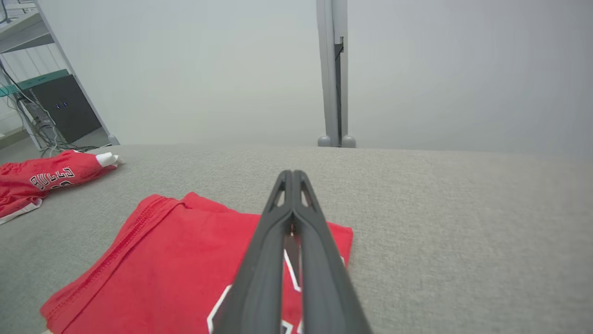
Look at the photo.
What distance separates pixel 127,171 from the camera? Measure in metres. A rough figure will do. 0.39 metres
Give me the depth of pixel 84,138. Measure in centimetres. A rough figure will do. 175 centimetres
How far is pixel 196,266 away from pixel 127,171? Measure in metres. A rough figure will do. 0.32 metres
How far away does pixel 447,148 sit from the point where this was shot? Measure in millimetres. 590 millimetres
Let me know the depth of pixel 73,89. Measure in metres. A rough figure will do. 1.72 metres
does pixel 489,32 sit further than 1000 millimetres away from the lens no
